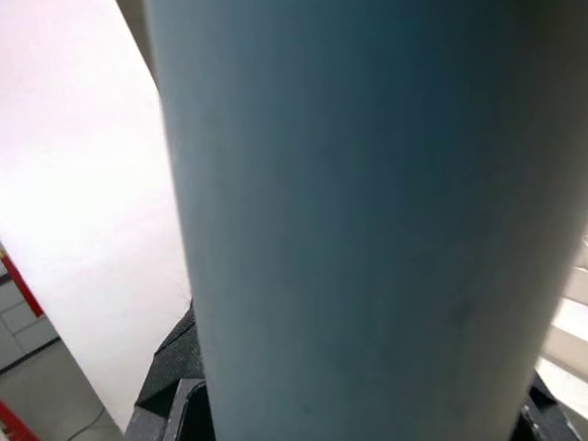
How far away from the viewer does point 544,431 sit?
0.063m

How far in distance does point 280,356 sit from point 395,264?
2.2 centimetres

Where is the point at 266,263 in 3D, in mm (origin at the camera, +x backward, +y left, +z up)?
(-52, 4, -6)

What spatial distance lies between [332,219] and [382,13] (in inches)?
0.87

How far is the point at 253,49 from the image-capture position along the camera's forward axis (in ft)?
0.143

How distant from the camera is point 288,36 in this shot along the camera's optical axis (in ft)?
0.139

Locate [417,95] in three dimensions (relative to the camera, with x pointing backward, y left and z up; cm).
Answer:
(-4.1, -1.3, 1.3)

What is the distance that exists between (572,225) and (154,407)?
0.217ft

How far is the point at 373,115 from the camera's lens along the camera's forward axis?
0.139ft

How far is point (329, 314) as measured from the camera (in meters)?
0.052

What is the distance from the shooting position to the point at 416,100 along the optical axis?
0.042 metres

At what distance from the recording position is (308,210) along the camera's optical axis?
48 mm

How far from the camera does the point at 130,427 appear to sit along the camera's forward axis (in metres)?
0.060

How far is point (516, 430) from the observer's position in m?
0.068

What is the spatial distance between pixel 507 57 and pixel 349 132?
1.7 cm

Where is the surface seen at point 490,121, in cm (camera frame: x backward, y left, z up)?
(-4.3, -2.1, 1.0)
